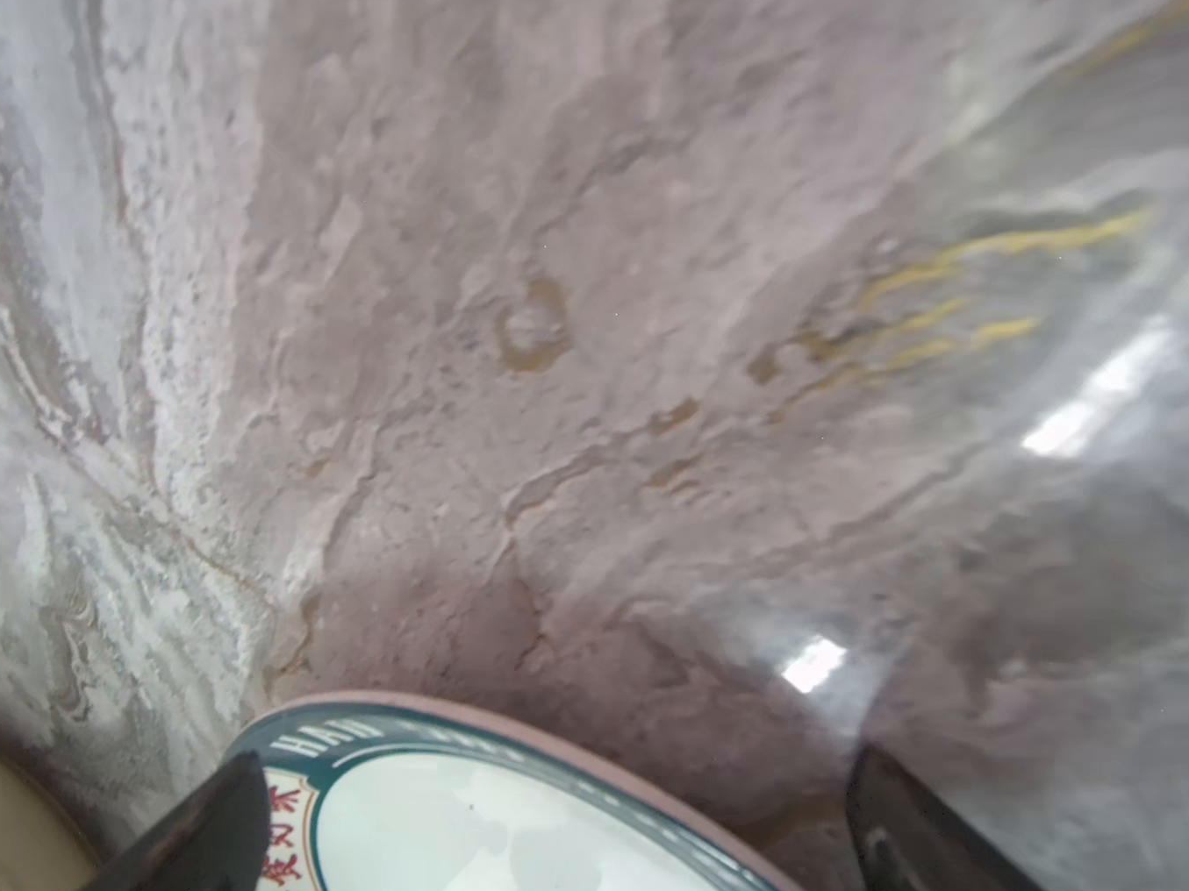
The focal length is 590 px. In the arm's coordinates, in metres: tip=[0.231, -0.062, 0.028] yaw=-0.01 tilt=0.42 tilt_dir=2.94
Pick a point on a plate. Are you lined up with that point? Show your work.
Plate: pixel (470, 852)
Spot straight below the gripper: (591, 692)
Error right in the image ≈ -0.027 m
Error up in the image ≈ -0.050 m
Image right, in the arm's axes = (cos(yaw), sin(yaw)) = (cos(-0.01), sin(-0.01)) = (1.000, -0.010)
Image up, in the arm's axes = (-sin(yaw), cos(yaw)) = (0.010, 1.000)
Move = error right * image right + error up * image up = -0.027 * (1.000, -0.010) + (-0.050) * (0.010, 1.000) = (-0.028, -0.050) m
Goal = tip + move = (0.231, -0.062) + (-0.028, -0.050) = (0.203, -0.112) m
Length of the move = sqrt((-0.028)^2 + (-0.050)^2) = 0.057 m
Lined up (within 0.02 m)? 0.057 >= 0.02, so no
